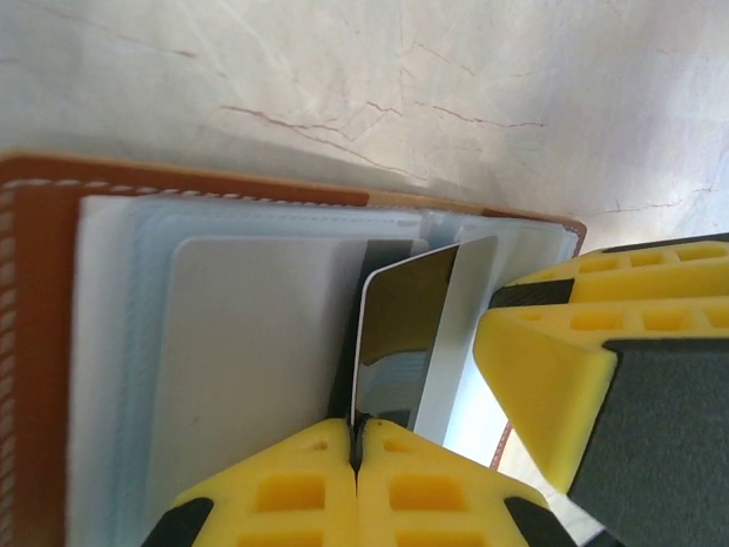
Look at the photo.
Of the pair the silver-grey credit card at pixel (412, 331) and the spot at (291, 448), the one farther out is the silver-grey credit card at pixel (412, 331).
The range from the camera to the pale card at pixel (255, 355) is 81 millimetres.
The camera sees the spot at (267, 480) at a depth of 68 millimetres.
